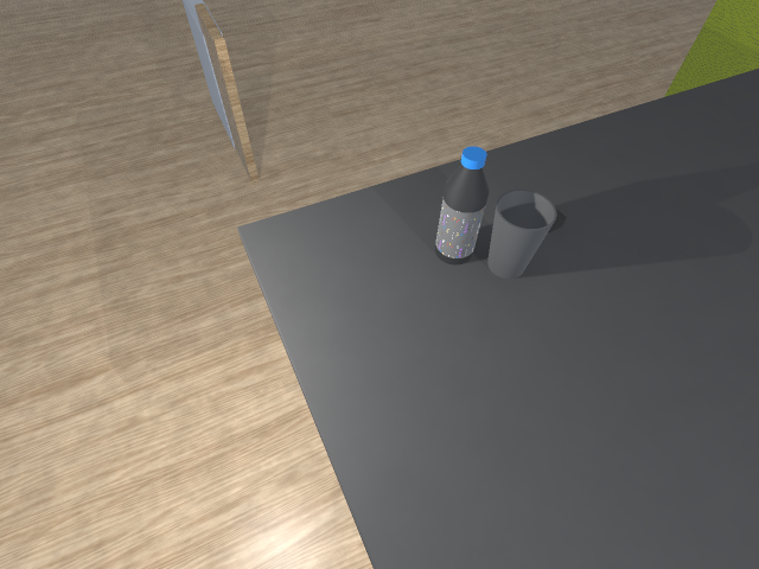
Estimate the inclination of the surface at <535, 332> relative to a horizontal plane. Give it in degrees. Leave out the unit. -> 0
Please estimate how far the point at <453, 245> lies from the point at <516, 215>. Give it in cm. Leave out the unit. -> 10.0
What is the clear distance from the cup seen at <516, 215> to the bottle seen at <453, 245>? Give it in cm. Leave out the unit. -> 1.3
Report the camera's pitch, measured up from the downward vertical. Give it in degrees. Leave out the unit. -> 37
